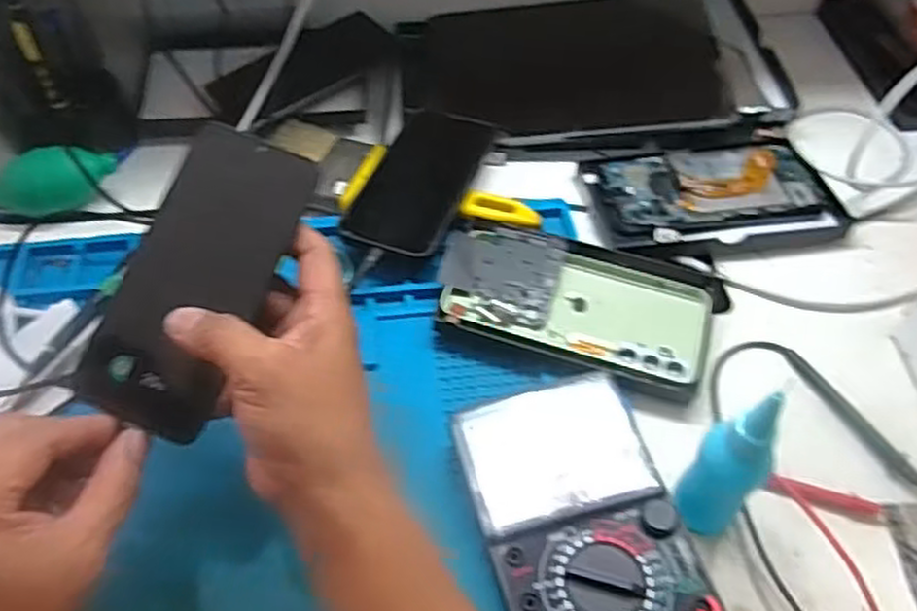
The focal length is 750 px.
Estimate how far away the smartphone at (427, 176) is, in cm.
56.2
